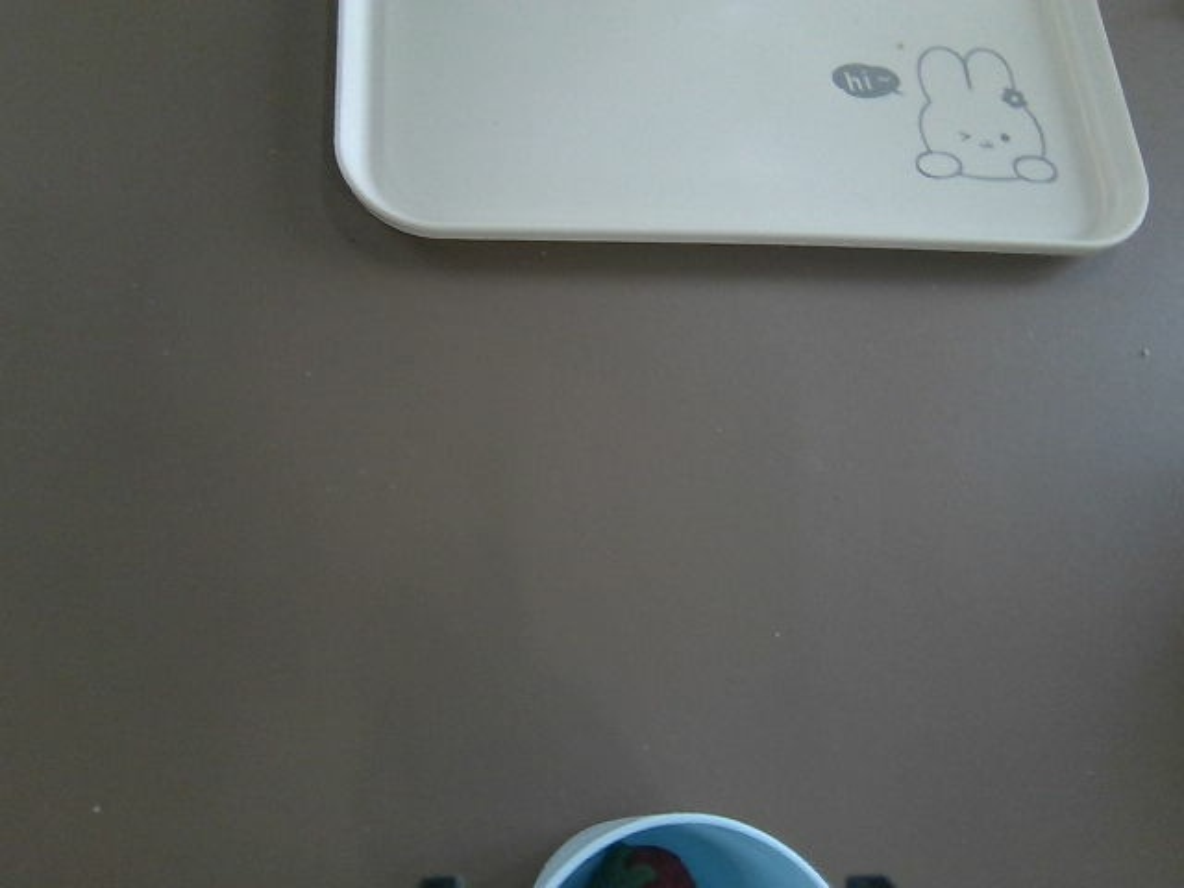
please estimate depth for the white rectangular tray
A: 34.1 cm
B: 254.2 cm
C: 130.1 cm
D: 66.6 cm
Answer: A
